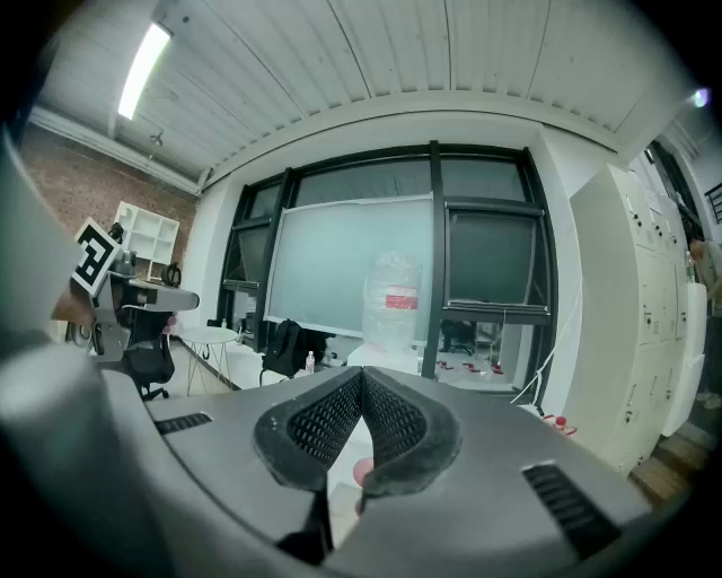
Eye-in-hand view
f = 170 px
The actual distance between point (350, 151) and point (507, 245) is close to 1.75 m.
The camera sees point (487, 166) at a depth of 1.20 m.
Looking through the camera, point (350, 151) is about 1.55 m away.
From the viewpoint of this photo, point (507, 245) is 1.11 m away.
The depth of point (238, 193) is 2.08 m.
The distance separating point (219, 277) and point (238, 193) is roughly 1.29 m.
